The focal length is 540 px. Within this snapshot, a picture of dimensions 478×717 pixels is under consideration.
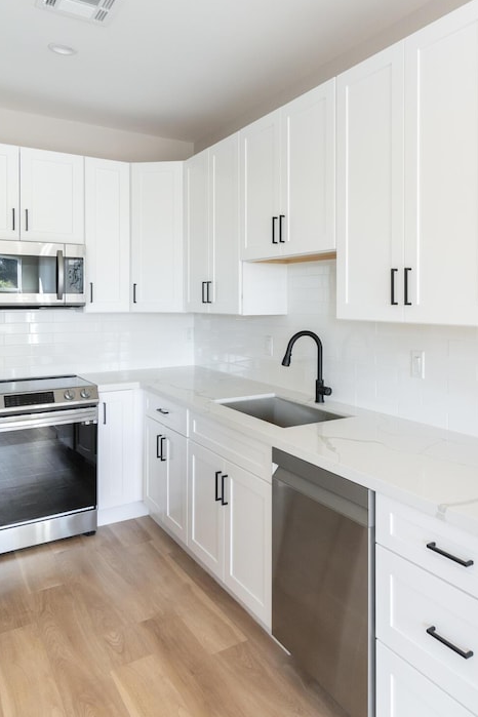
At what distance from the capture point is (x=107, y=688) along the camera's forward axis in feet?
6.62

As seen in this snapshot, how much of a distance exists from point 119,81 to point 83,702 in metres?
3.01

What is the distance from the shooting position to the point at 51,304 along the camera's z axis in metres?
3.39

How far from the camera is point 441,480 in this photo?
1522 millimetres

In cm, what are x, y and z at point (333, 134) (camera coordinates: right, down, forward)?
(39, -90, 220)

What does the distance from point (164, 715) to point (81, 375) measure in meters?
2.39

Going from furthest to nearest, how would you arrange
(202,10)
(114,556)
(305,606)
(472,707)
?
(114,556) → (202,10) → (305,606) → (472,707)

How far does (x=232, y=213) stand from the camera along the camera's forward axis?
3.01 m

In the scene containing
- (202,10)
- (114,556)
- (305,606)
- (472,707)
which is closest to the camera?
(472,707)

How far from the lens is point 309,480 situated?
1.88 meters

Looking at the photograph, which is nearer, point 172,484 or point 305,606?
point 305,606

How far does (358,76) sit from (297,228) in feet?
2.09

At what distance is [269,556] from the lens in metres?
2.14

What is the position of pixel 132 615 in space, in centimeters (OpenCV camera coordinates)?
(-49, 119, 249)

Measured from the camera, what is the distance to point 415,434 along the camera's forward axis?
6.69 feet

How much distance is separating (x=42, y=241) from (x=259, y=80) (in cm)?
158

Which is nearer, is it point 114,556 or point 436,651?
point 436,651

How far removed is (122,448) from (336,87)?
2.39 metres

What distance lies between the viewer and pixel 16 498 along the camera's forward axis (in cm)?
312

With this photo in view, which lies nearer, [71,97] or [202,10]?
[202,10]

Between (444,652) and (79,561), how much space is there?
2.24m

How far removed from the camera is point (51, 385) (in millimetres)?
3382

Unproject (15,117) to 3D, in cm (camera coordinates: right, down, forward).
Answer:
(-143, -154, 363)
